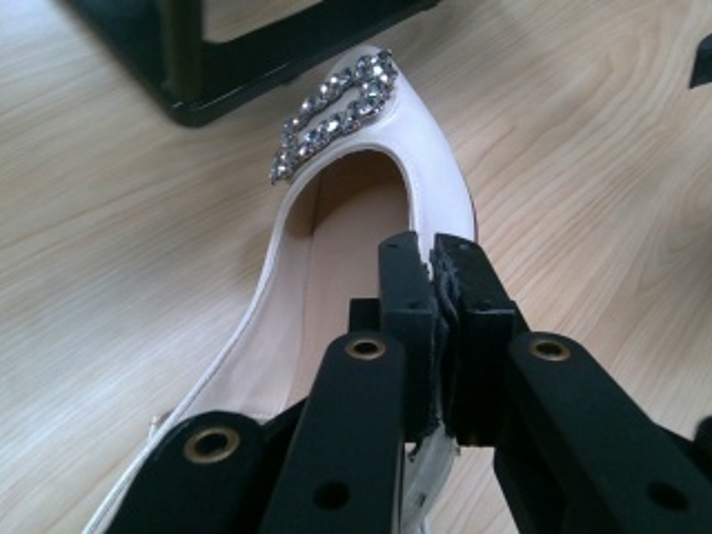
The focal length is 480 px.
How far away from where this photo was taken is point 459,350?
0.269 ft

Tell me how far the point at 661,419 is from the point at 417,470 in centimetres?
23.4

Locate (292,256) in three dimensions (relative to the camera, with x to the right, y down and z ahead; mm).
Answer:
(-25, -4, 198)

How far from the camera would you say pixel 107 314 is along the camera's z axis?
0.200m

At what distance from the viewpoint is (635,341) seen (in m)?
0.273

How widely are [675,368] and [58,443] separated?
0.311 m

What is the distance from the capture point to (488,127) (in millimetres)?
302

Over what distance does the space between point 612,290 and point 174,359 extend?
24.4 centimetres

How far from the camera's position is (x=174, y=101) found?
0.763 ft

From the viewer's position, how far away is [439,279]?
3.88 inches

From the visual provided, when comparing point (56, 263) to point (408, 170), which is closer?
point (408, 170)

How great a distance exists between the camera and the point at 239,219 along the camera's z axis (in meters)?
0.232

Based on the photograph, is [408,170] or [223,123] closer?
[408,170]

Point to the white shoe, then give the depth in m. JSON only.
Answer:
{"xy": [352, 210], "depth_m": 0.186}

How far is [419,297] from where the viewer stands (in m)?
0.084

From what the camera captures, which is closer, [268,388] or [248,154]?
[268,388]

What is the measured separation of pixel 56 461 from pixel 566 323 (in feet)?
0.800

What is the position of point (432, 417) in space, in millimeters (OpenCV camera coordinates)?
(14, 27, 87)
